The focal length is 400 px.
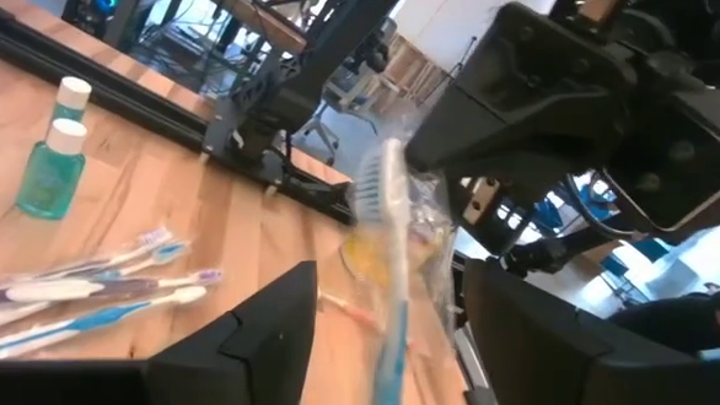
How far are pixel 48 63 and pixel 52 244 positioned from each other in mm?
288

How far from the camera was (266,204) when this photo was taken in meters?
0.574

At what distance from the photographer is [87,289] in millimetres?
299

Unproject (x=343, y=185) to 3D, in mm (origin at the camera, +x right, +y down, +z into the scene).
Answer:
(-27, -27, 651)

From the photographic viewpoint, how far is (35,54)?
47.8 centimetres

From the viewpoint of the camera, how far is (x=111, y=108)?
1.671 ft

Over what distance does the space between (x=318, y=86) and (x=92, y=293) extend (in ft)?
1.127

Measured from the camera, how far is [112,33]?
160.4 cm

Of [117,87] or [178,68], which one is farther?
[178,68]

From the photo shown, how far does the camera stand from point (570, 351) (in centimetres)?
6.3

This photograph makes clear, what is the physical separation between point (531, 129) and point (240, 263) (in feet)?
1.221

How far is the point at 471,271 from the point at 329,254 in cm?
48.3

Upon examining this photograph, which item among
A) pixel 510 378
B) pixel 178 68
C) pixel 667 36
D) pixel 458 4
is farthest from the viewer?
pixel 458 4

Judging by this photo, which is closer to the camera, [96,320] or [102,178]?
[96,320]

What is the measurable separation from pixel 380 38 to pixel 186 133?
4.835 ft

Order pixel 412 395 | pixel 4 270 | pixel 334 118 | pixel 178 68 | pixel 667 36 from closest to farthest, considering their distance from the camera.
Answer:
pixel 667 36 → pixel 4 270 → pixel 412 395 → pixel 178 68 → pixel 334 118

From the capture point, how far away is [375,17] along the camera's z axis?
1.516ft

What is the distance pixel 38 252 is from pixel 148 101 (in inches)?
12.11

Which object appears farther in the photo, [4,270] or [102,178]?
[102,178]

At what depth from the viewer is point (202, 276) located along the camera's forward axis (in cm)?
38.2

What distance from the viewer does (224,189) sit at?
537mm

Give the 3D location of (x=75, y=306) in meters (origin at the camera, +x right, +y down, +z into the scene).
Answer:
(-0.213, 0.078, 0.295)

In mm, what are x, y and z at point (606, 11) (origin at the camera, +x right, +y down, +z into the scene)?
(91, -71, 145)
